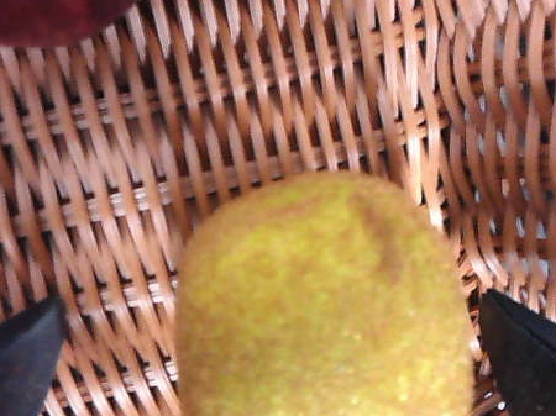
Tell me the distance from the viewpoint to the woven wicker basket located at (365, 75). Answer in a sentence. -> The distance between the lens and the woven wicker basket located at (365, 75) is 134 millimeters.
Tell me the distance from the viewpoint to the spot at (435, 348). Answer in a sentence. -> The distance between the lens and the spot at (435, 348) is 101 millimeters.
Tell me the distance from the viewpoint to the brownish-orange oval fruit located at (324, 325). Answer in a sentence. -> The distance between the lens and the brownish-orange oval fruit located at (324, 325) is 94 millimeters.
